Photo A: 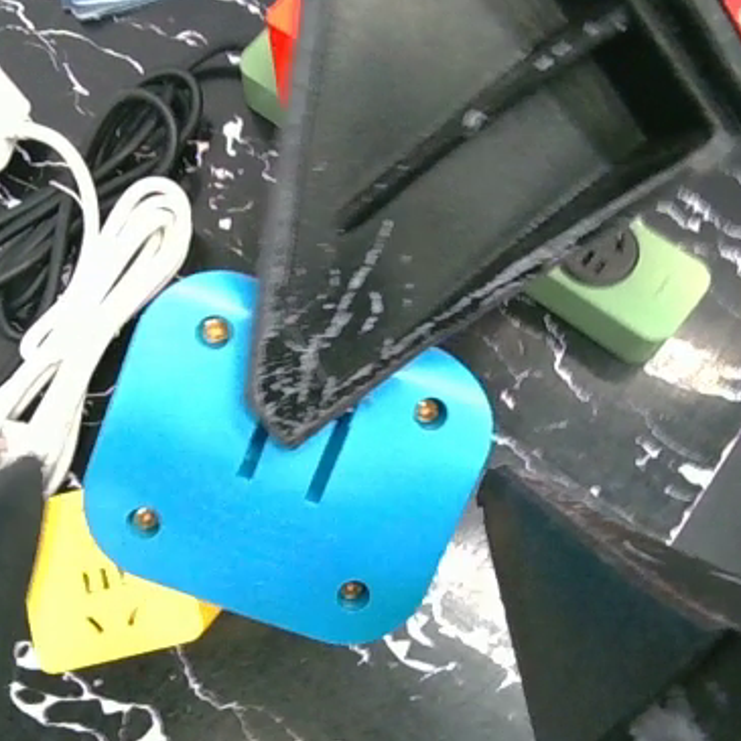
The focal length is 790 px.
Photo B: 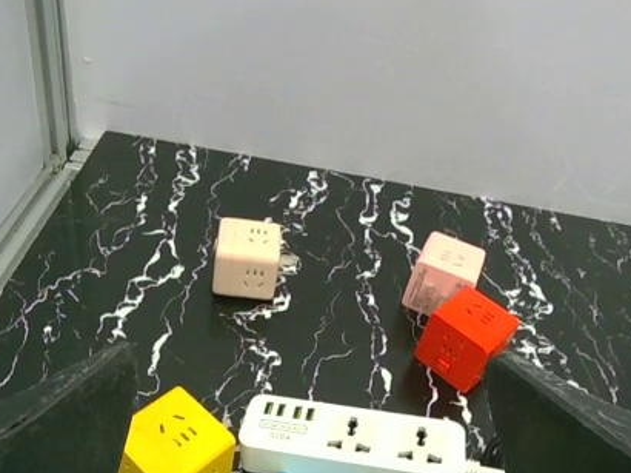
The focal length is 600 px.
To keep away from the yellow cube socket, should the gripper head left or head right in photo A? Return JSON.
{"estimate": "right"}
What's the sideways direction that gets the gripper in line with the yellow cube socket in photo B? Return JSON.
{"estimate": "left"}
